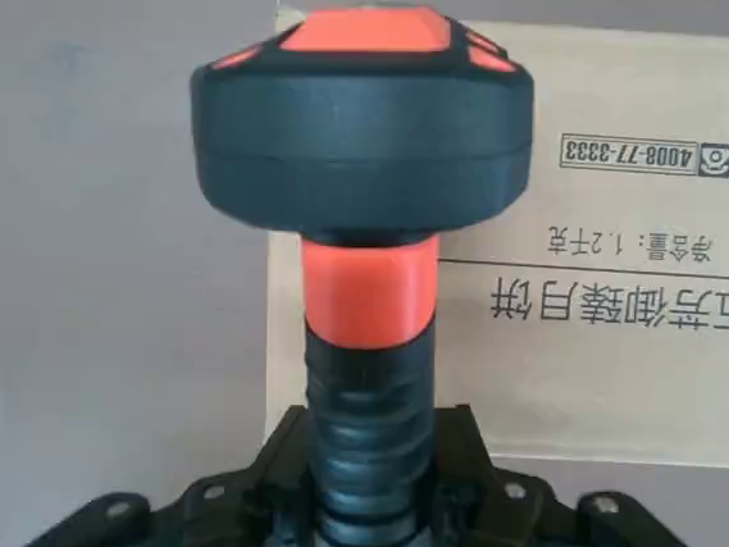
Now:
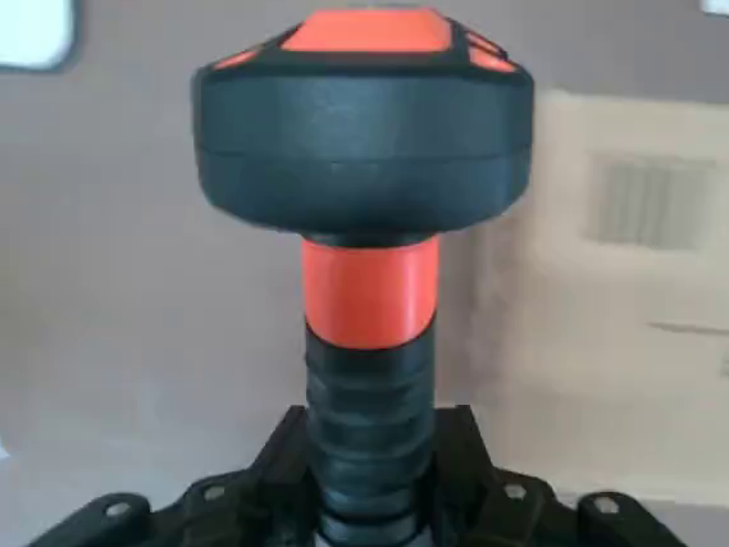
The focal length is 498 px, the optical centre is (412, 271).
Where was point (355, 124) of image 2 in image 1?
moved
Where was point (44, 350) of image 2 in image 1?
out of view
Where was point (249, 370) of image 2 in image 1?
[112, 364]
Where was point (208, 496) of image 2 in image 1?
on the gripper
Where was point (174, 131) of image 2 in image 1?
[24, 111]
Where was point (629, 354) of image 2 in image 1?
hidden
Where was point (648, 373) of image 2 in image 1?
hidden
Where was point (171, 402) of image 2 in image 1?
[28, 402]
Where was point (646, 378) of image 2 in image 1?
hidden
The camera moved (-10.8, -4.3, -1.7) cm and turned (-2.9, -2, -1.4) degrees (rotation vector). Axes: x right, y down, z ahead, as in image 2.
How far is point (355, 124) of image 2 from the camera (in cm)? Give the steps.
In image 1: it moved, so can't triangulate
Depth by eye ~ 6.9 cm
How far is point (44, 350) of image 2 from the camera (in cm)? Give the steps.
In image 1: out of view, so can't triangulate
Depth by eye ~ 51.2 cm
